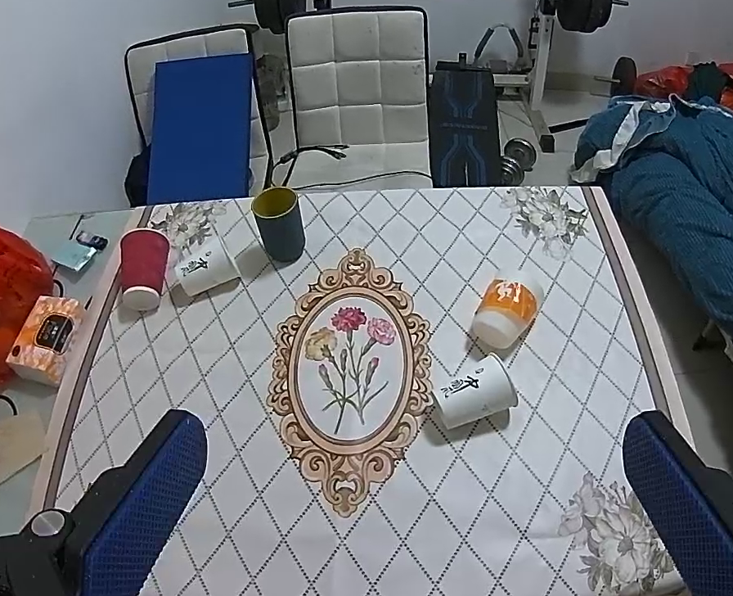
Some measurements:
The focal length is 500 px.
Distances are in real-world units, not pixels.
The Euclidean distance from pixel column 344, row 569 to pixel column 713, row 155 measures one thousand six hundred seventy-six millimetres.
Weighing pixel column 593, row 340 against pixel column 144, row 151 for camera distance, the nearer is pixel column 593, row 340.
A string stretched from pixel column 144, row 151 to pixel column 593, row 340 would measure one thousand three hundred fifty-three millimetres.
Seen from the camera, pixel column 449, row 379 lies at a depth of six hundred twenty-three millimetres.
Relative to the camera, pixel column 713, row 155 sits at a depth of one thousand three hundred sixty-eight millimetres.
